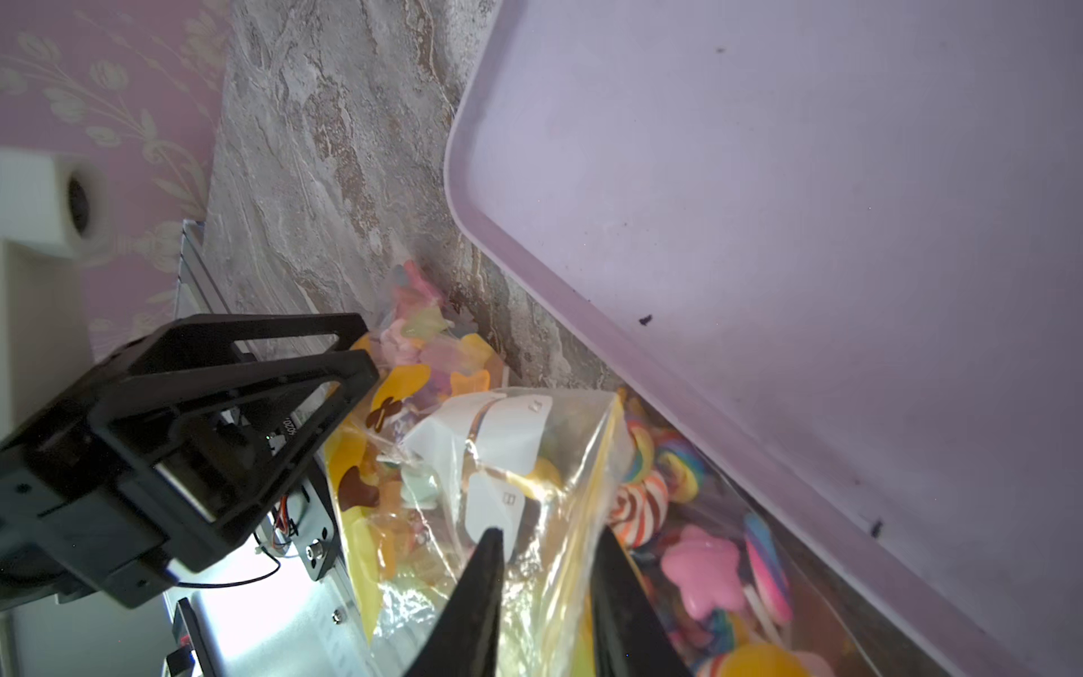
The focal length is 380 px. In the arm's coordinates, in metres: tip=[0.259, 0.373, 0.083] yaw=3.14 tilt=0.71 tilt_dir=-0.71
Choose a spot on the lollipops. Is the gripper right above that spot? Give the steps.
Lollipops: pixel (642, 504)
Going straight down, the gripper lands at: (546, 546)
Error right in the picture ~ 0.009 m
Error up in the picture ~ -0.005 m (as if seen from straight overhead; perspective puts the point's pixel above the landing spot)
Picture right, in the arm's axes = (cos(yaw), sin(yaw)) = (cos(3.14), sin(3.14)) = (-1.000, 0.002)
Picture up, in the arm's axes = (-sin(yaw), cos(yaw)) = (-0.002, -1.000)
Move = error right * picture right + error up * picture up = 0.009 * (-1.000, 0.002) + (-0.005) * (-0.002, -1.000) = (-0.009, 0.005) m
Target = tip + move = (0.259, 0.373) + (-0.009, 0.005) = (0.250, 0.378) m
Distance to move = sqrt((-0.009)**2 + 0.005**2) = 0.010 m
Lined up (within 0.02 m)? 0.010 < 0.02, so yes
